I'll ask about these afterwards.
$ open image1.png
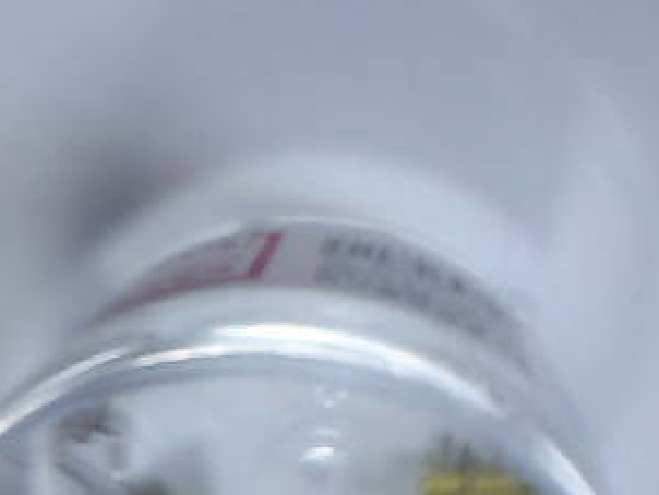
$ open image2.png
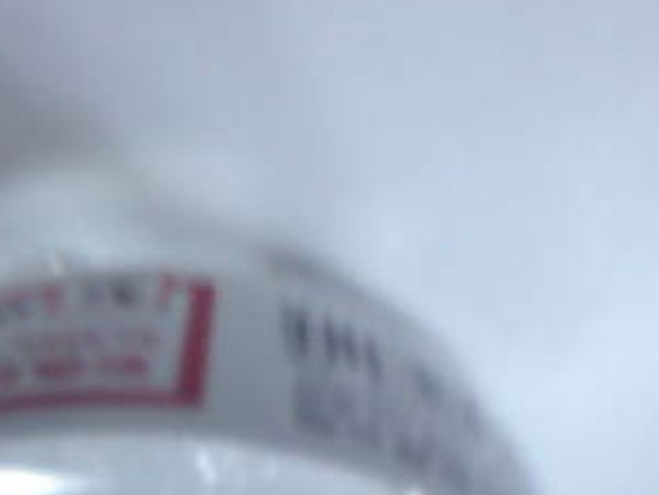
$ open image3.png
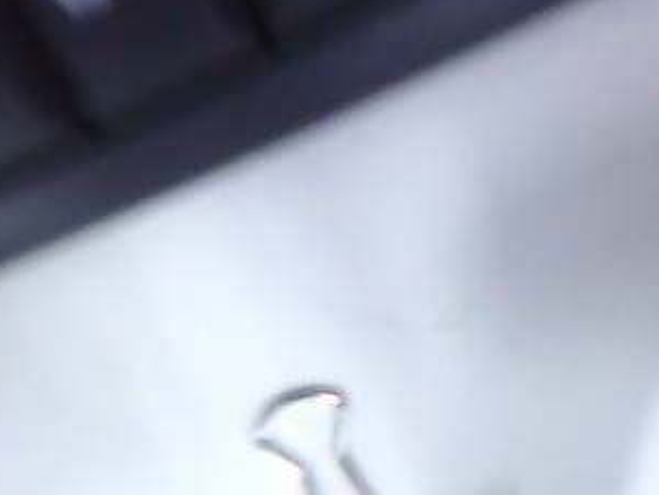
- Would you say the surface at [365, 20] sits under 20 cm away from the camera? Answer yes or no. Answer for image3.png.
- Yes
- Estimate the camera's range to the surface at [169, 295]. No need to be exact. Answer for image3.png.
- 14 cm
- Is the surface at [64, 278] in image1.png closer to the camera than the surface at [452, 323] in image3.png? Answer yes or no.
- No
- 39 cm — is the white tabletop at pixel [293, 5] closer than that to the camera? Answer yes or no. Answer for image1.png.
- Yes
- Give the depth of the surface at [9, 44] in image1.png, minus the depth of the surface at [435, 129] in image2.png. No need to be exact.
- 6 cm
